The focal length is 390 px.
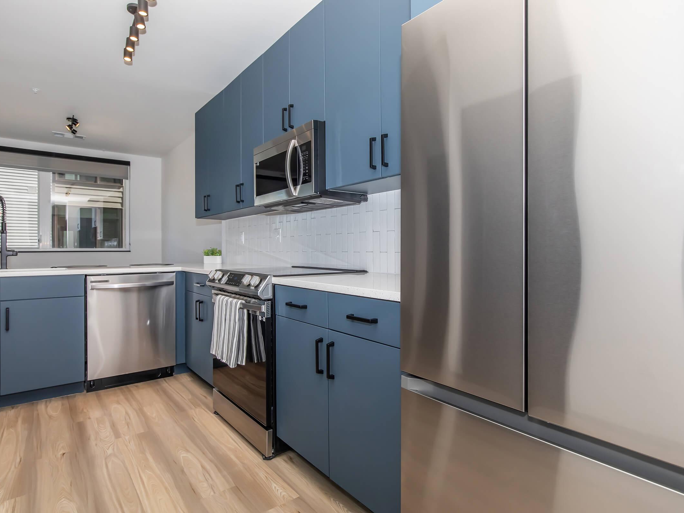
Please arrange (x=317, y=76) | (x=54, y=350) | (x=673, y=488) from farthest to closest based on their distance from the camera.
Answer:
(x=54, y=350), (x=317, y=76), (x=673, y=488)

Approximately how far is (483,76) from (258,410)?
1794mm

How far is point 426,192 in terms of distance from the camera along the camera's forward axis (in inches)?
42.0

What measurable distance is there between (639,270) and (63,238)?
5.83m

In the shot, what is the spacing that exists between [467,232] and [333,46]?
4.48 feet

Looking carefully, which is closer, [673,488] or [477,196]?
[673,488]

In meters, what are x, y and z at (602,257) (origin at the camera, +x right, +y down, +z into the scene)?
(0.48, 0.00, 0.73)

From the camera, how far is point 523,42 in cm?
85

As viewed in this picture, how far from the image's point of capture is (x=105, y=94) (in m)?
3.26

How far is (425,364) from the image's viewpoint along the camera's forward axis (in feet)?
3.57

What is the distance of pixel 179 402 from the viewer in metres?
2.70

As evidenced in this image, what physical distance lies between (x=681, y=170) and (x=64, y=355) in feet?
11.4

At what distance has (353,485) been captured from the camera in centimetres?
150

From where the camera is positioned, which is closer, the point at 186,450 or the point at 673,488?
the point at 673,488

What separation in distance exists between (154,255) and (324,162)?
439cm

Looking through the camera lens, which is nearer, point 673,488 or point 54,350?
point 673,488

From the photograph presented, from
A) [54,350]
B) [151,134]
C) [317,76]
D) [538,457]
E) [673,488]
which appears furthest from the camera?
[151,134]

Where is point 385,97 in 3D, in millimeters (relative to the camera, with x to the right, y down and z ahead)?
(176, -646, 1605)

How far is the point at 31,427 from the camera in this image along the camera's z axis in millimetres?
2297

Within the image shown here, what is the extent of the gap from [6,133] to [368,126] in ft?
15.5

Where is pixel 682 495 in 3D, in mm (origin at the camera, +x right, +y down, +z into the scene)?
(556, 391, 661)

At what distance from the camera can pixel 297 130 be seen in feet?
6.85

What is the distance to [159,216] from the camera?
5522 mm
